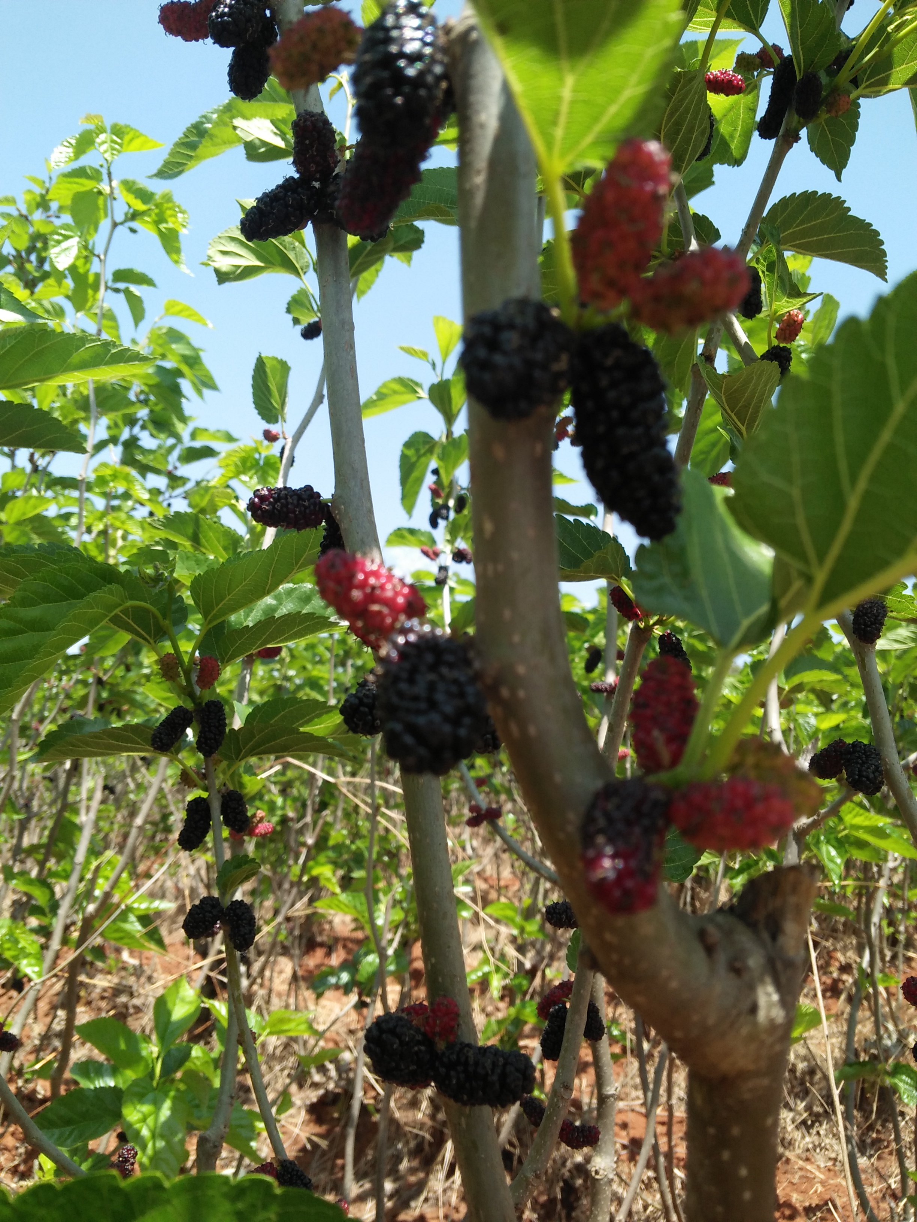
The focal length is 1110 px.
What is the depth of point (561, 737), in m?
0.16
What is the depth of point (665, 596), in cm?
19.1
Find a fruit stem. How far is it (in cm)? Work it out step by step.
Location: (561, 246)
Edges: (551, 170), (572, 325)
Size in pixels = sqrt((572 - 551)^2 + (325 - 170)^2) = 156 px
True size ≈ 2.2 cm
Depth = focal length * true size / size in pixels = 1110 * 2.2 / 156 = 15.7 cm
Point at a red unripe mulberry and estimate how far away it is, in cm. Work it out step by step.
Location: (621, 222)
Edges: (593, 304), (649, 140)
Size in pixels = sqrt((649 - 593)^2 + (304 - 140)^2) = 173 px
True size ≈ 2.3 cm
Depth = focal length * true size / size in pixels = 1110 * 2.3 / 173 = 14.8 cm
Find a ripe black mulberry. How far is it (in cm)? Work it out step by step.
Location: (626, 430)
Edges: (599, 328), (653, 538)
Size in pixels = sqrt((653 - 599)^2 + (538 - 328)^2) = 217 px
True size ≈ 3.1 cm
Depth = focal length * true size / size in pixels = 1110 * 3.1 / 217 = 15.9 cm
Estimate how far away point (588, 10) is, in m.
0.15
